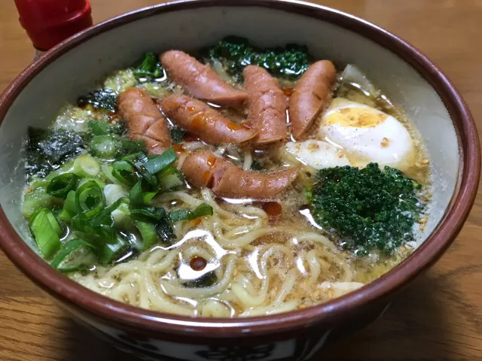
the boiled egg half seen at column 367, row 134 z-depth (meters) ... 0.315
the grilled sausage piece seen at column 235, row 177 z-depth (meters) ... 0.297
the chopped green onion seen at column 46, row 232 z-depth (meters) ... 0.275
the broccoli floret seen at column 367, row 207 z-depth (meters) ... 0.288
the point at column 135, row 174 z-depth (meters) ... 0.294
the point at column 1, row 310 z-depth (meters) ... 0.286
